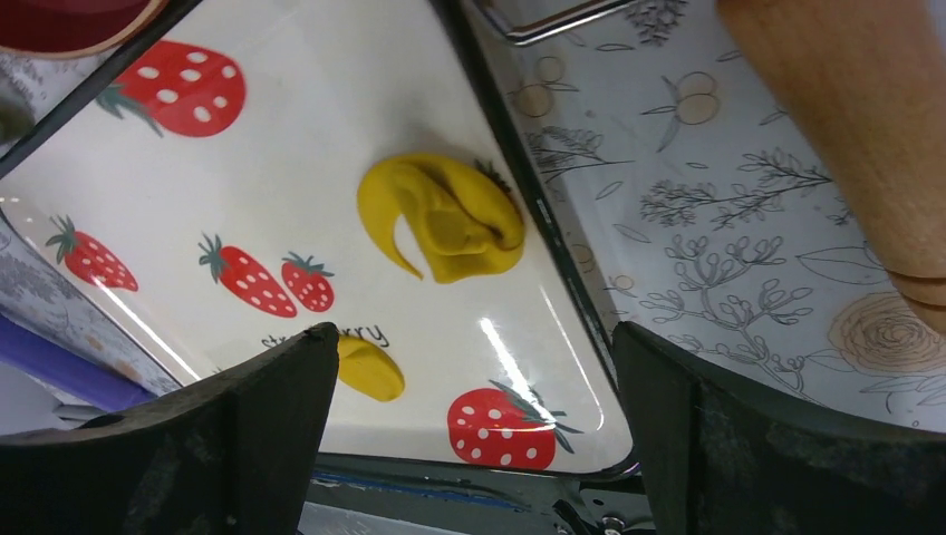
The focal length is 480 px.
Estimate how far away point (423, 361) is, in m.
0.261
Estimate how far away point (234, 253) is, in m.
0.262
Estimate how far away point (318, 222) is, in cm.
22.1
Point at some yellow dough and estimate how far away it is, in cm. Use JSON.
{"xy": [422, 186], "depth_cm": 16.3}
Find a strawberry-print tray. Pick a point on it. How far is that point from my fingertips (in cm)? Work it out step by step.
Where the fingertips would meet: pixel (474, 332), depth ≈ 14.9 cm
Strawberry-print tray: pixel (179, 200), depth ≈ 25.0 cm
Forward = object depth - fingertip depth = 25.0 - 14.9 = 10.1 cm
Right of the fingertips ≈ -15.5 cm
Down from the fingertips ≈ -5.6 cm
Straight-line distance = sqrt(forward^2 + right^2 + down^2) = sqrt(10.1^2 + (-15.5)^2 + (-5.6)^2) = 19.3 cm
